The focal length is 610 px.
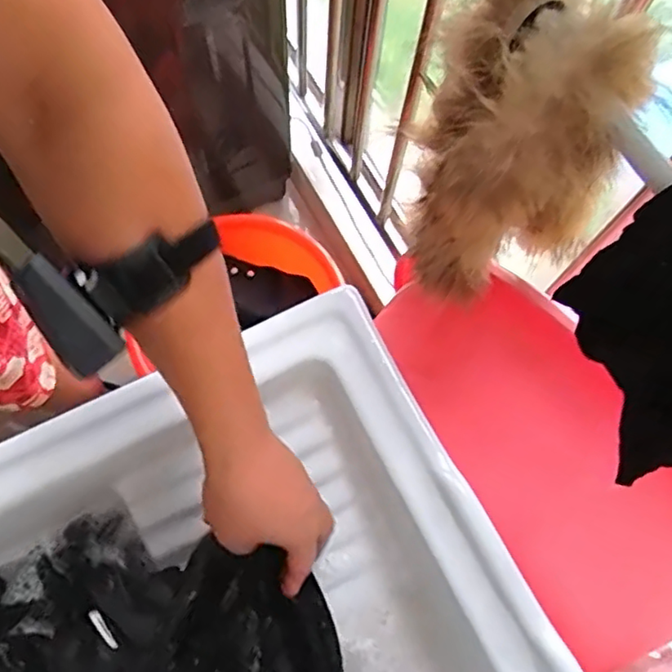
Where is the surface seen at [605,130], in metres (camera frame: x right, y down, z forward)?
(0.150, -0.114, 0.341)

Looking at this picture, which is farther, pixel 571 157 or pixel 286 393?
pixel 286 393

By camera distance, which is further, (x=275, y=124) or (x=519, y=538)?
(x=275, y=124)

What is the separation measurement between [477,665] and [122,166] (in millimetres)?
477

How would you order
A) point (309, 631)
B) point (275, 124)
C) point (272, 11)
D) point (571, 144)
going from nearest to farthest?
point (571, 144), point (309, 631), point (272, 11), point (275, 124)

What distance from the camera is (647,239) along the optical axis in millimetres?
347

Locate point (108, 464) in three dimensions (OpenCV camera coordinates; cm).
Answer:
(-19.9, 11.2, 53.1)

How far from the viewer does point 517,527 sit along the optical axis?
54.1cm

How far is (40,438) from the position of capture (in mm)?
496

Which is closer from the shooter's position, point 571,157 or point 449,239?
point 571,157

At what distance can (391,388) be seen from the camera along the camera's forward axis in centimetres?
50.2

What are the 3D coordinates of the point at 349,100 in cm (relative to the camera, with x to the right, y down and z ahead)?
(2.5, -45.6, 117.9)

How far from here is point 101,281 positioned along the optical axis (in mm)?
343

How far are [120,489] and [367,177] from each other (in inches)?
37.14

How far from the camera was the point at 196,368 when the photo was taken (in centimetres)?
35.6

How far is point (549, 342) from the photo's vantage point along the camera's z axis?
0.535m

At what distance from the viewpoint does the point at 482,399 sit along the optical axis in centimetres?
57.9

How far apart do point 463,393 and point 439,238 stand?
16.3cm

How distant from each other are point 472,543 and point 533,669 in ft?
0.301

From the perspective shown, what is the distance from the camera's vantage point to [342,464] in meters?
0.539

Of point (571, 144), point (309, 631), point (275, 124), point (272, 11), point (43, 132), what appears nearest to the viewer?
point (43, 132)

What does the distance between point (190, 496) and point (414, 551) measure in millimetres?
201
